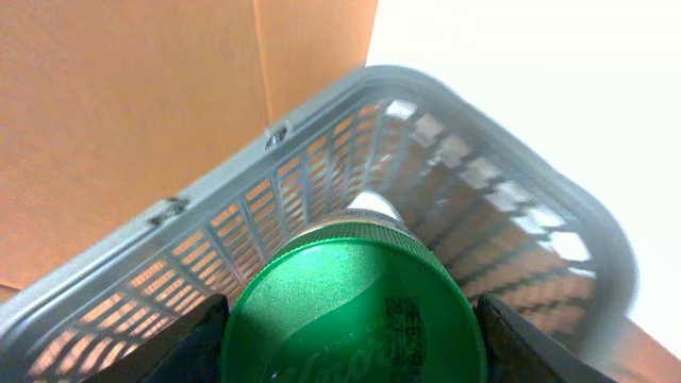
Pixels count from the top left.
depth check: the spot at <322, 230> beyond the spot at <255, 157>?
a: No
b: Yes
a
